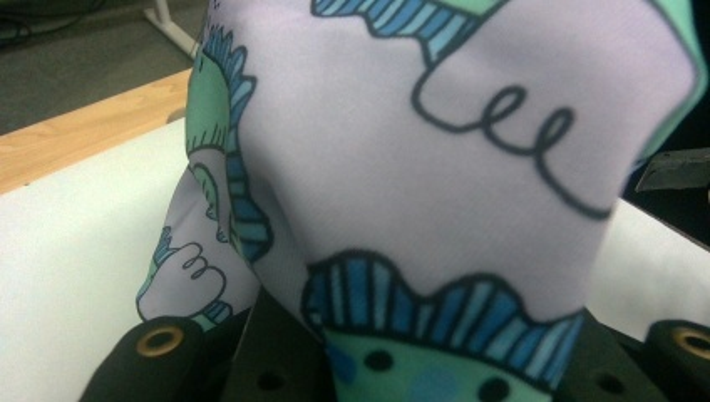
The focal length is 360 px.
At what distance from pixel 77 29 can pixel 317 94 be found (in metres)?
1.959

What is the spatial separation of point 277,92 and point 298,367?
0.049 meters

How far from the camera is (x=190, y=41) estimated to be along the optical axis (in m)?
1.504

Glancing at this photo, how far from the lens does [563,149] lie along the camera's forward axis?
49 millimetres

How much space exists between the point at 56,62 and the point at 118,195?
1484 millimetres

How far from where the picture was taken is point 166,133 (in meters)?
0.349

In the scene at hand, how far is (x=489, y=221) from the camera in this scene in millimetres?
51

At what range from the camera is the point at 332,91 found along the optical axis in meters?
0.062

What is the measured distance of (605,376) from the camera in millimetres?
61

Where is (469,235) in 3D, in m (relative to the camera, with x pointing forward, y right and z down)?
(0.052, 0.016, 0.005)

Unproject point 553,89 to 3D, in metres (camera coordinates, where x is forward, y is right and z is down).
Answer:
(0.050, 0.028, -0.016)

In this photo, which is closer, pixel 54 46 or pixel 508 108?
pixel 508 108

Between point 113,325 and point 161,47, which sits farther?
point 161,47

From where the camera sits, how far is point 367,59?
0.061m

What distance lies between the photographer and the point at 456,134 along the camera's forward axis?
0.054 meters

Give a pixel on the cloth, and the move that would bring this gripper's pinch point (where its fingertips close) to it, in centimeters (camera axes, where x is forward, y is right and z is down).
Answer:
(468, 168), offset (-6.1, 0.7, -1.2)

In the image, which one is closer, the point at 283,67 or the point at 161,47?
the point at 283,67

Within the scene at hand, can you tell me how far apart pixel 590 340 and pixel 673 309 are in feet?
1.104
